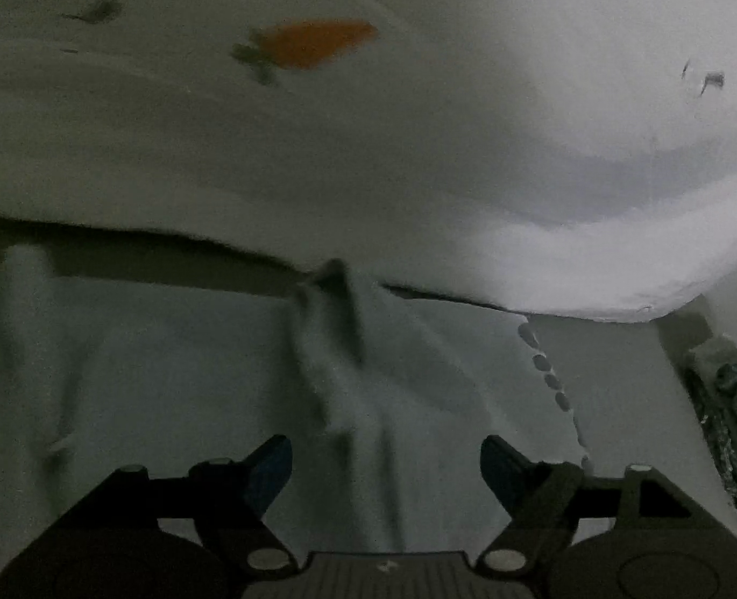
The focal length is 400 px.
more distant: the spot at column 603, row 164 or the spot at column 328, row 99:
The spot at column 603, row 164
distance from camera to the spot at column 567, row 247:
0.33 meters
the spot at column 122, row 456 distance from viewpoint:
0.16 meters
